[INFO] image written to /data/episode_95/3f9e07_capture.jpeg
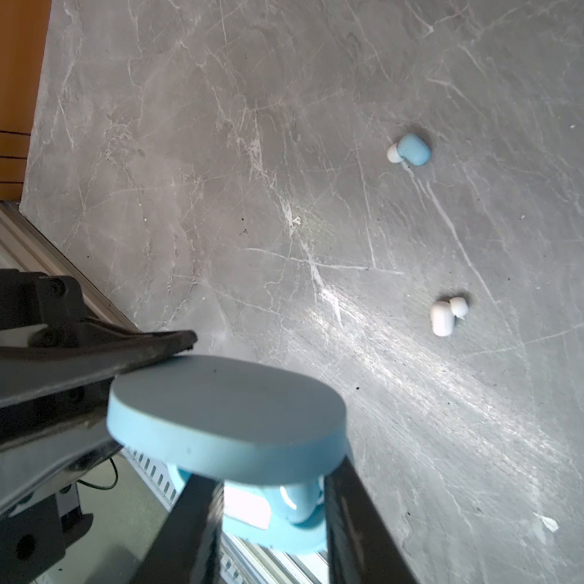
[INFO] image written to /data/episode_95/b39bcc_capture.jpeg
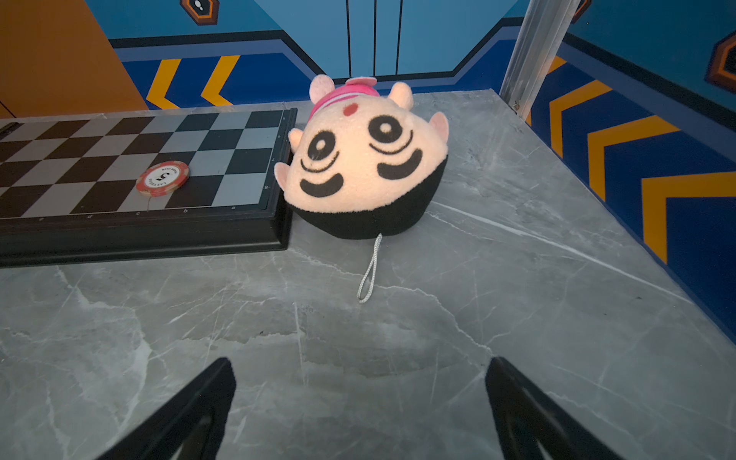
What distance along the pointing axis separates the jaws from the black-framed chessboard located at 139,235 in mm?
I'd say 114mm.
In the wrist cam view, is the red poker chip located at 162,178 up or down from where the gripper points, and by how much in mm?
Nudge it 21mm up.
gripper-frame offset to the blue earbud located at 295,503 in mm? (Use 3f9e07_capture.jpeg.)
Roughly 7mm to the right, 14mm down and 1mm forward.
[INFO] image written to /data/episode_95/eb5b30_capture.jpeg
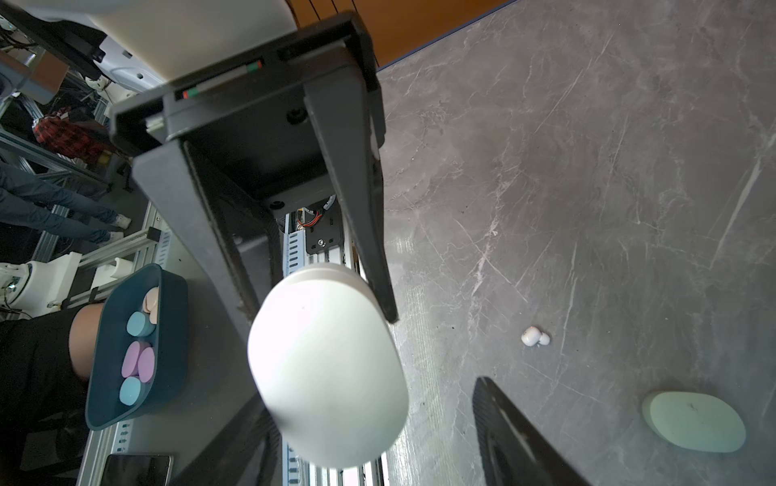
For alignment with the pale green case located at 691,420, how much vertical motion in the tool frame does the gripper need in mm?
Looks like 146mm down.
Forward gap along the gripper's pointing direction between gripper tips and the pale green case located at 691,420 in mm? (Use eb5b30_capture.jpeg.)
I'd say 75mm.
